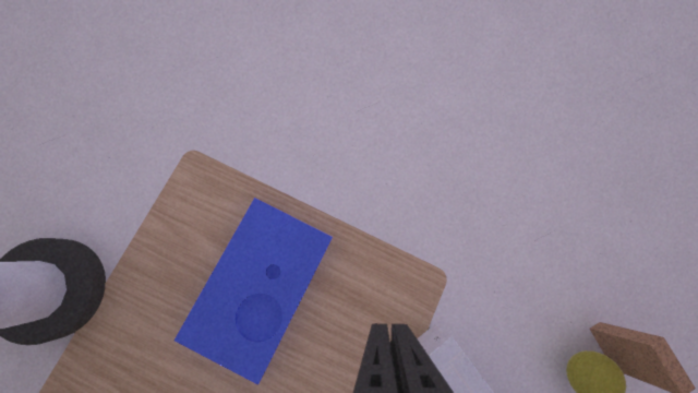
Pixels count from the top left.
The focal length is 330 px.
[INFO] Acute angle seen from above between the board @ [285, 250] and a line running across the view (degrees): 64°
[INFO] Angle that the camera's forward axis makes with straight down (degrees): 11°
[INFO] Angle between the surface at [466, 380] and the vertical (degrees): 90°
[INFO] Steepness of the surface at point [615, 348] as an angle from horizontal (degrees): 90°
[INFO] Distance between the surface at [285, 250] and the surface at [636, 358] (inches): 12 inches
